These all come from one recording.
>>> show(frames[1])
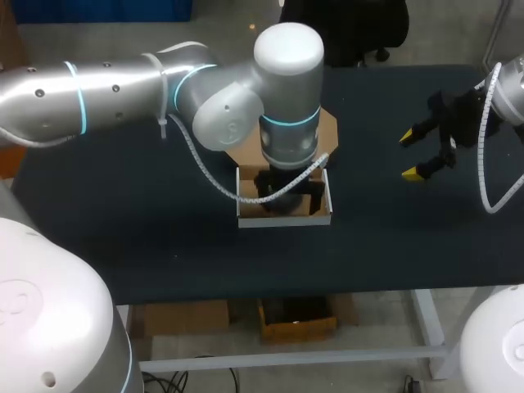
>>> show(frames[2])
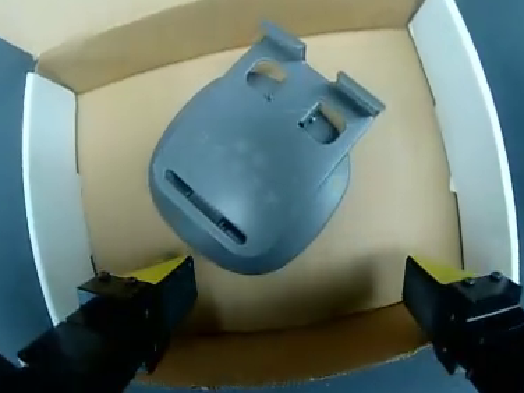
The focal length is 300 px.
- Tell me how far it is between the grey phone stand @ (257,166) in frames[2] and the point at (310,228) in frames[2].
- 3.5 centimetres
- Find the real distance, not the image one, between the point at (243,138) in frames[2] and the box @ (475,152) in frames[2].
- 10.3 centimetres
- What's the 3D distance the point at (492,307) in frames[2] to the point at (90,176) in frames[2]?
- 18.4 centimetres
